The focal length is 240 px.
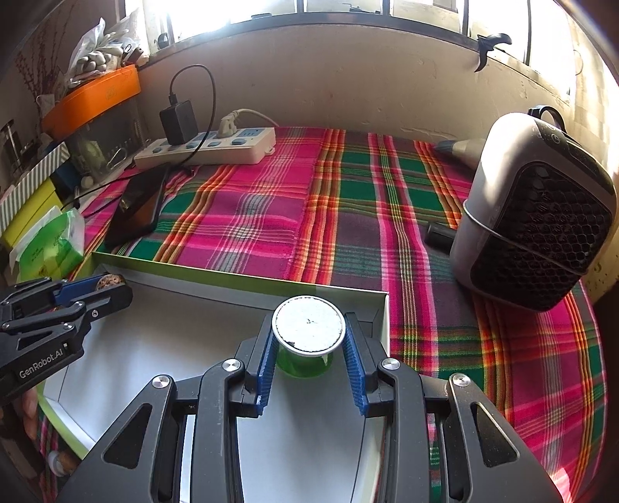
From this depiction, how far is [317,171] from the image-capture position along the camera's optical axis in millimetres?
262

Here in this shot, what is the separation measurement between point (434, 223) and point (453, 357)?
11.6cm

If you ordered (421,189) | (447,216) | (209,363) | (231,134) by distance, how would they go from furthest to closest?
(231,134) > (421,189) > (447,216) > (209,363)

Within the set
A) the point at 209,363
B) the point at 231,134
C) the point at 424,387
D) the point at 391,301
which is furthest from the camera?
the point at 231,134

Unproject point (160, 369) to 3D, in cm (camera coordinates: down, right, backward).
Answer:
(7.2, -9.6, -12.1)

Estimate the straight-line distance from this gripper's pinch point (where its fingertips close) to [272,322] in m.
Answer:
0.03

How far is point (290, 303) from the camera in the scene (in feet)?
0.37

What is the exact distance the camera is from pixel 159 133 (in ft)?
1.36

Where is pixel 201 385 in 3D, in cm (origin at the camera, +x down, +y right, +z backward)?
(4.1, -3.5, -6.5)

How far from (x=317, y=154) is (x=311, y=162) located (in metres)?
0.02

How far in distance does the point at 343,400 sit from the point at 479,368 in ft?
0.30

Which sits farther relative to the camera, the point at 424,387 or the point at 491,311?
the point at 491,311

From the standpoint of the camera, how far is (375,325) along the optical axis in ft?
0.42

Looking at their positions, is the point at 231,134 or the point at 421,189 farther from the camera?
the point at 231,134

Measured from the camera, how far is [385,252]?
0.18 metres

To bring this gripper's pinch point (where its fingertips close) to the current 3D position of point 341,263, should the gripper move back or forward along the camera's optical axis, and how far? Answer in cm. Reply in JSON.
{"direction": "forward", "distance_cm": 4.4}

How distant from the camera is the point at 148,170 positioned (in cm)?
28.5

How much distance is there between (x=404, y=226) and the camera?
198 mm

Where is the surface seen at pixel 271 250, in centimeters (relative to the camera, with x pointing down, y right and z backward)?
(-0.7, -2.8, -18.4)

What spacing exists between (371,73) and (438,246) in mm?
310

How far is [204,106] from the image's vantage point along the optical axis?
37.0 cm

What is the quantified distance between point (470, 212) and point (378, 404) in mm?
121

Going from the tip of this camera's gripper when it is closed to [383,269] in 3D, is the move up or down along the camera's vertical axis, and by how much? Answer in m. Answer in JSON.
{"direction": "up", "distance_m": 0.029}

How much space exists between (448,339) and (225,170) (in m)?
0.29

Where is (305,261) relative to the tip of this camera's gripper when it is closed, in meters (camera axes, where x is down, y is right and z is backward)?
(-0.035, -0.003, -0.046)

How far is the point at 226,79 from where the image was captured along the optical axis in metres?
0.33
